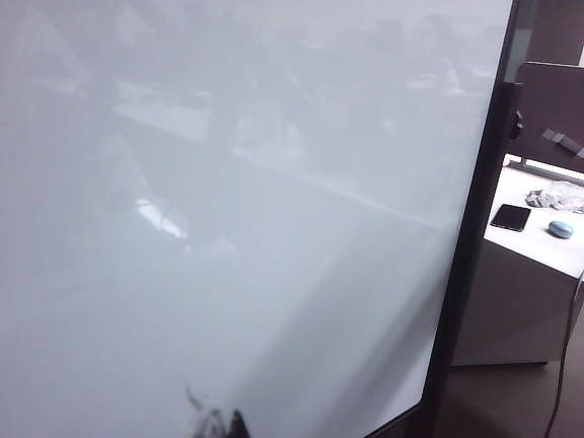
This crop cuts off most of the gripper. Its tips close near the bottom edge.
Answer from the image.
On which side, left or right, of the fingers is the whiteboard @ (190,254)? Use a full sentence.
In this image, the whiteboard @ (190,254) sits on the gripper's left.
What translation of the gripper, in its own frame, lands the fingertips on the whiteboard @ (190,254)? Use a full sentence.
In gripper coordinates, the offset from the fingertips to the whiteboard @ (190,254) is 5.3 centimetres to the left, 10.0 centimetres down and 24.1 centimetres forward.
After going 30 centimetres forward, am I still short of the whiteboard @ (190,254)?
Nope.
